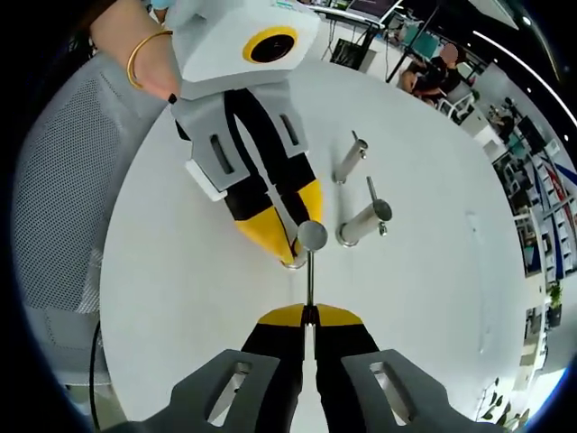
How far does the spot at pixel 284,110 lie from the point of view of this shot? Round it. Around 12 cm
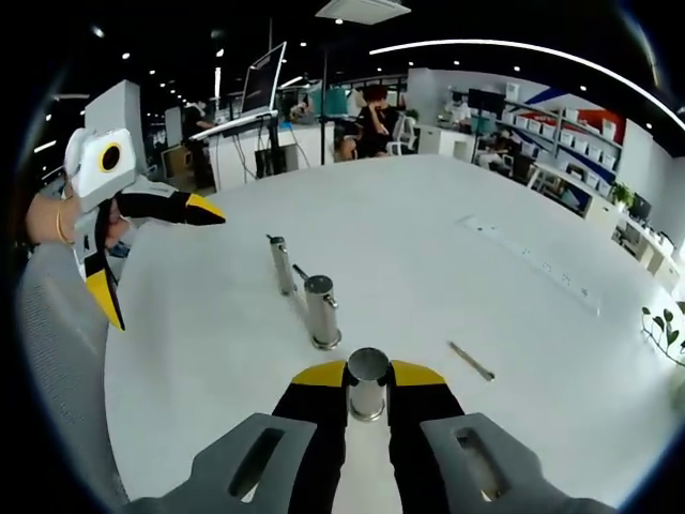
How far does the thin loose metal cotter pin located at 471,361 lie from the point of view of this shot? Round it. Around 16 cm
